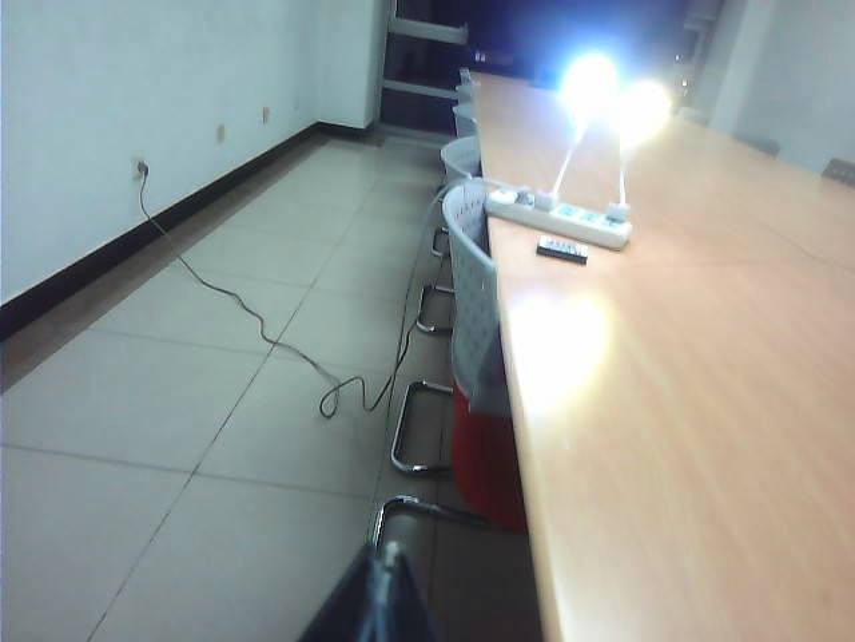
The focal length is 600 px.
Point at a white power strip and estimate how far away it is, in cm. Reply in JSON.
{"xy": [580, 224], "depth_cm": 108.3}
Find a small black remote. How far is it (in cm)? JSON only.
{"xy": [556, 248], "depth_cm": 99.5}
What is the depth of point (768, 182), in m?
1.95
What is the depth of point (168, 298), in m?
2.27
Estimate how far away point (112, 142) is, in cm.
227.6
